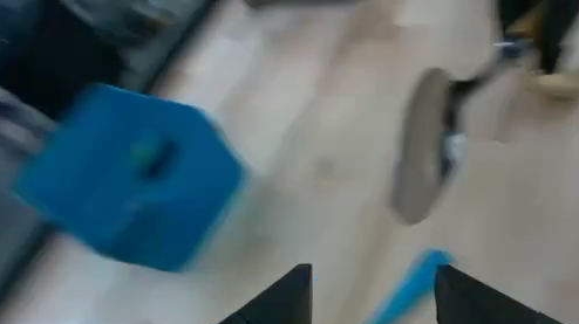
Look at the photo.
Which way should the end effector shift to line up with the blue bin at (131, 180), left or right?
Answer: left
How far should I advance the hand so its fingertips are level with the blue bin? Give it in cm. Round it. Number only.
Answer: 28
